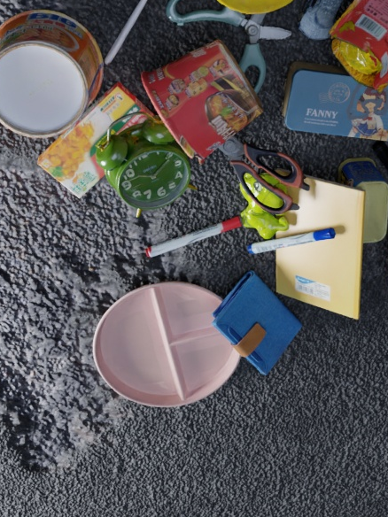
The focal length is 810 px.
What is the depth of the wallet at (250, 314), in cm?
123.7
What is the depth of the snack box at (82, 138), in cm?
110.2
